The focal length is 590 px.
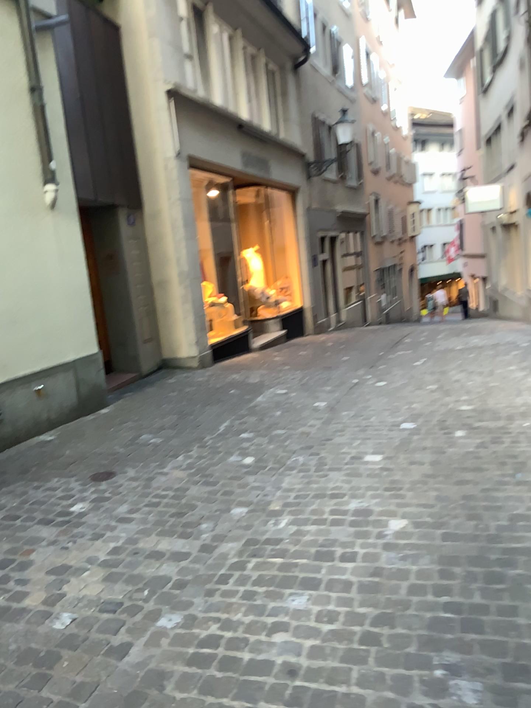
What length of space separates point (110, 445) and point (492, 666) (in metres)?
3.23

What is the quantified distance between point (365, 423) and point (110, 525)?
7.13ft

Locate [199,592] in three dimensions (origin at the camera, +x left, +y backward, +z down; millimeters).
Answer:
(266, -2414, 1005)

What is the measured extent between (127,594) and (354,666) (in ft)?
3.34

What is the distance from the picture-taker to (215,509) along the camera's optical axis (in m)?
3.23

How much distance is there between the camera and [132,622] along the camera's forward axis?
88.5 inches

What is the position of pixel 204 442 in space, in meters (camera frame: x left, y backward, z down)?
(0.44, -4.40, 0.72)

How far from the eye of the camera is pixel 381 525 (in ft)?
9.20

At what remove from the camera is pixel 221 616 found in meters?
2.23

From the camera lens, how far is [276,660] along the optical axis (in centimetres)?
195

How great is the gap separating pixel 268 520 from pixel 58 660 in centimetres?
124

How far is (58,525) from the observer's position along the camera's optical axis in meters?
3.14

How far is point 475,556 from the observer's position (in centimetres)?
244

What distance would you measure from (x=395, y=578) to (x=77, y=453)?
2710 mm

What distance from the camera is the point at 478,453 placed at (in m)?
3.59

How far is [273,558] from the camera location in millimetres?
2619

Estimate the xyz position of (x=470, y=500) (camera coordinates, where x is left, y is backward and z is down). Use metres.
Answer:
(-1.03, -2.95, 0.77)
